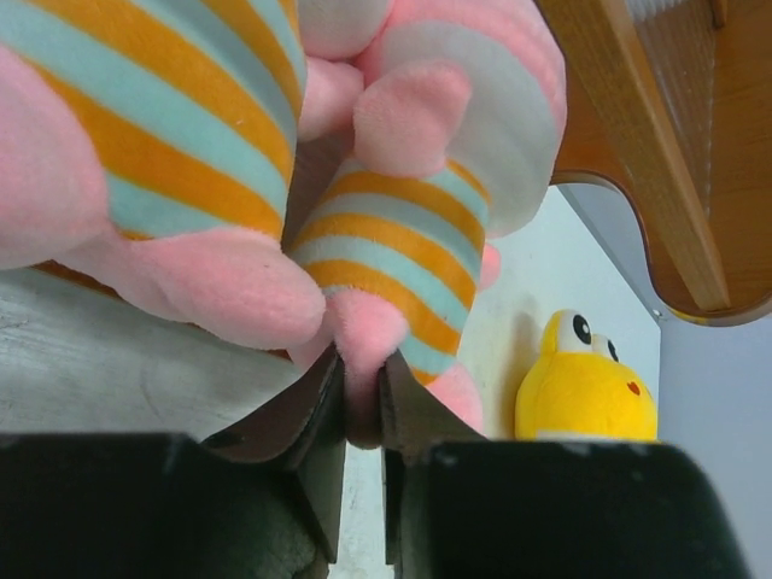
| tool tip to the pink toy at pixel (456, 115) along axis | 4.4 cm |
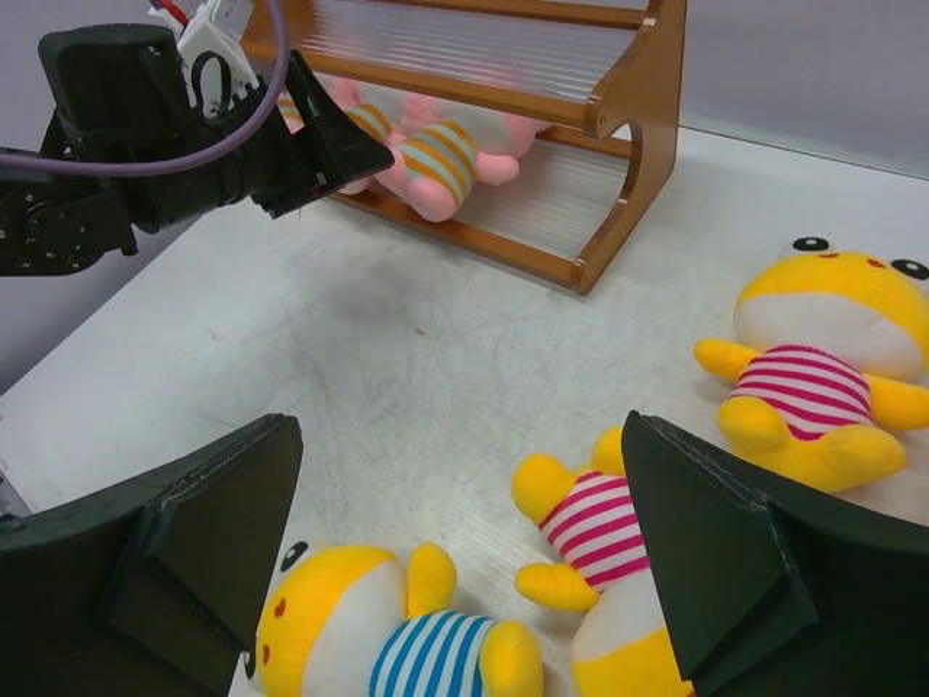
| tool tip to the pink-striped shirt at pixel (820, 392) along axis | 12.1 cm |
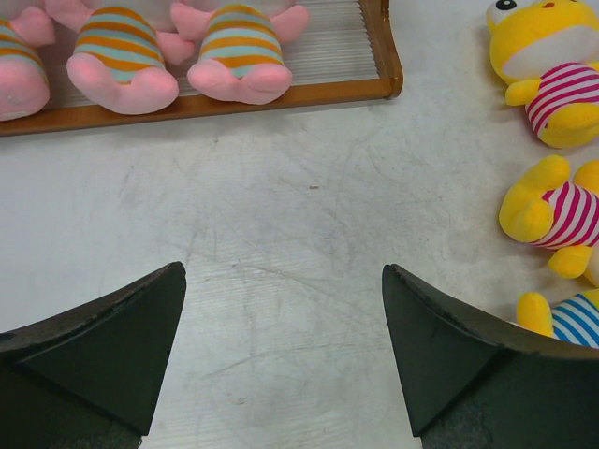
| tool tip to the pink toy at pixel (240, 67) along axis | 25.9 cm |
